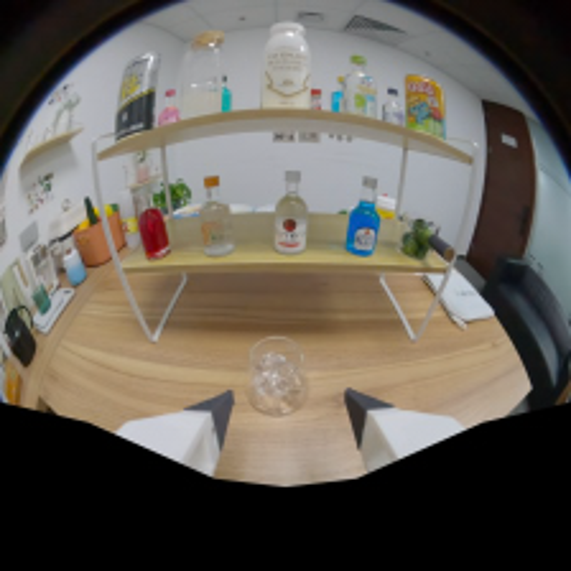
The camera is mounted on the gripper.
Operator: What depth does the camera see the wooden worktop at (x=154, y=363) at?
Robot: 0.309 meters
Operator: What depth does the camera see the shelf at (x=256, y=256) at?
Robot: 0.265 meters
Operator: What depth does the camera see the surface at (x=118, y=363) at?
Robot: 0.295 meters
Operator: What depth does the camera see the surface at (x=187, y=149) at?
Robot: 1.620 meters
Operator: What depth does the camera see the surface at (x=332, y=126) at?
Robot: 0.203 meters
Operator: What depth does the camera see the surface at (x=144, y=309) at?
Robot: 0.412 meters
